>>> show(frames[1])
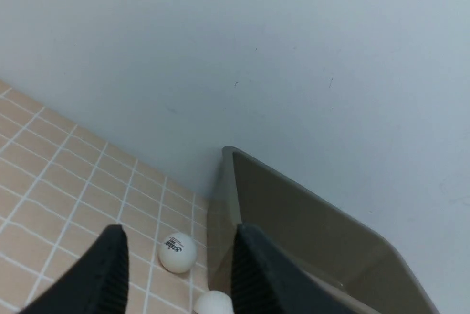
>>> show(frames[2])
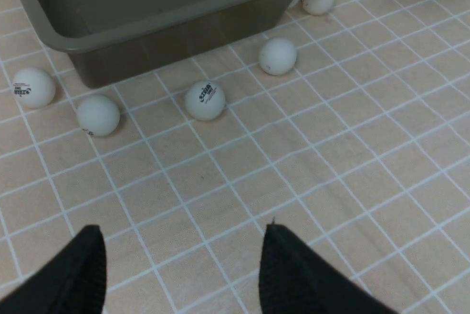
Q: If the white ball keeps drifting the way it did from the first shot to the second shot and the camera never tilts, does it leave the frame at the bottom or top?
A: top
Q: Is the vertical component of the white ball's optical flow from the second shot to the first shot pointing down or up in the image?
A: down
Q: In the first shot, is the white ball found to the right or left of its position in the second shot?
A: right
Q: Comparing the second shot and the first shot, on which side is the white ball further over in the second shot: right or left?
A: left
